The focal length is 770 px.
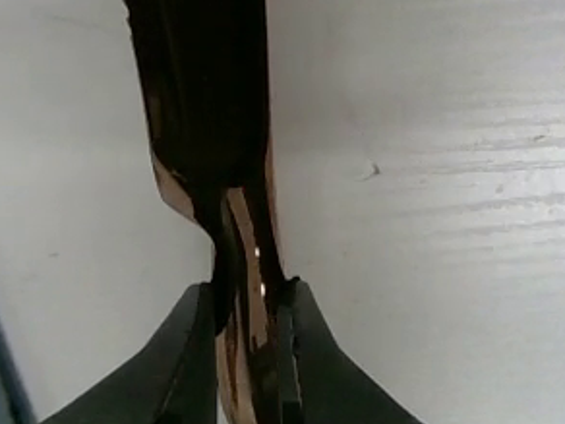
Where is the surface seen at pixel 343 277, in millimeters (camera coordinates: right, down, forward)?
(15, 17, 194)

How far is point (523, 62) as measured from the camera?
6.36 inches

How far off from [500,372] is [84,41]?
0.133 m

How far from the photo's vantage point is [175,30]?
9.5 cm

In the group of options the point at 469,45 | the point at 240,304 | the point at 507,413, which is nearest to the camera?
the point at 240,304

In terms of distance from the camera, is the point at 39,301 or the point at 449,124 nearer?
the point at 449,124

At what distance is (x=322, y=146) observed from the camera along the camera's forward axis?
0.177 m

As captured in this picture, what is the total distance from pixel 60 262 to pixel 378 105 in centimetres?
9.4

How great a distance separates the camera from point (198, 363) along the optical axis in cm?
10.3

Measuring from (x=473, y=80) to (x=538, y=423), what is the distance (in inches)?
3.94

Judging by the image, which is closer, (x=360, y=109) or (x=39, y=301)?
(x=360, y=109)

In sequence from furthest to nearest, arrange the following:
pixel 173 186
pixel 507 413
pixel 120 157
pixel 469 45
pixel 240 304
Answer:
pixel 507 413 > pixel 120 157 > pixel 469 45 > pixel 240 304 > pixel 173 186

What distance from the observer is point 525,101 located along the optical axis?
0.166 meters

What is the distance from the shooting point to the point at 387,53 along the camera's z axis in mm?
165

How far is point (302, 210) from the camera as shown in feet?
0.611

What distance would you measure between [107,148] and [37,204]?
0.027 metres

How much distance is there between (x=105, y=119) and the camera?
0.595ft

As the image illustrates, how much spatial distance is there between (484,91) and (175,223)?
8.1 cm

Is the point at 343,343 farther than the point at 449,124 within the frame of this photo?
Yes

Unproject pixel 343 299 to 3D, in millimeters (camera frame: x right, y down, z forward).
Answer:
(16, 22, 197)

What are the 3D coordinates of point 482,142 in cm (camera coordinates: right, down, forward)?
(4.5, -1.6, 17.2)

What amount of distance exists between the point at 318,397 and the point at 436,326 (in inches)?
4.51

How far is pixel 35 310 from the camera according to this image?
0.697 ft
